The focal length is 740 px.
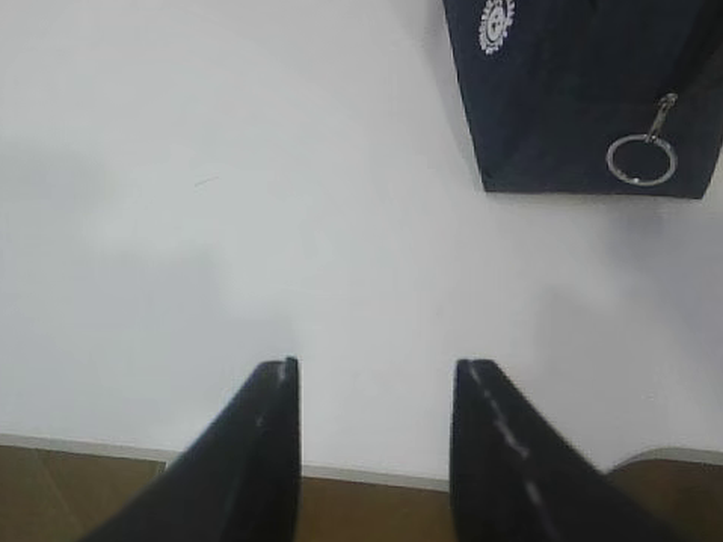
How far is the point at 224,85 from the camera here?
1.331 ft

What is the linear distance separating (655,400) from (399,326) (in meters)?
0.113

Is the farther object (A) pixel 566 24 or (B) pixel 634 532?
(A) pixel 566 24

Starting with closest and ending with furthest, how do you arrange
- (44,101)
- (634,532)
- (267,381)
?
(634,532) < (267,381) < (44,101)

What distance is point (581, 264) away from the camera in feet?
1.163

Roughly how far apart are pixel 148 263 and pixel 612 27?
0.223 metres

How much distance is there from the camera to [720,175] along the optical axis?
1.277 feet

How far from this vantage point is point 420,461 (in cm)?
30.3

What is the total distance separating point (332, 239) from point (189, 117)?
0.110m

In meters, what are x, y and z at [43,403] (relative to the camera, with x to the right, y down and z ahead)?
(-0.129, 0.053, 0.308)

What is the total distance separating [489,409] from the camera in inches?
3.89

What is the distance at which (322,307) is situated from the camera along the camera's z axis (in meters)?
0.337

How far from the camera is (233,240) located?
353 mm

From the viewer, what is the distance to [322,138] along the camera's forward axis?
38.8 centimetres

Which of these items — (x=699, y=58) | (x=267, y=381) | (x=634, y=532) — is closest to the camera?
(x=634, y=532)

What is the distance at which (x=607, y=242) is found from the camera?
1.188ft

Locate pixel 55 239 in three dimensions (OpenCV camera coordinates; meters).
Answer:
(-0.143, -0.015, 0.350)

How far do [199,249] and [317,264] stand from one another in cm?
5.6

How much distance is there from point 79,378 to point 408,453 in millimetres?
139

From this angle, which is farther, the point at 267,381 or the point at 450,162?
the point at 450,162

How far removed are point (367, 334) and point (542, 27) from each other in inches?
6.02

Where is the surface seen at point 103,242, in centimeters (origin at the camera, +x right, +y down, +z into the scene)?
(-12.1, -1.4, 34.9)

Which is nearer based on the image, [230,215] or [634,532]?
[634,532]
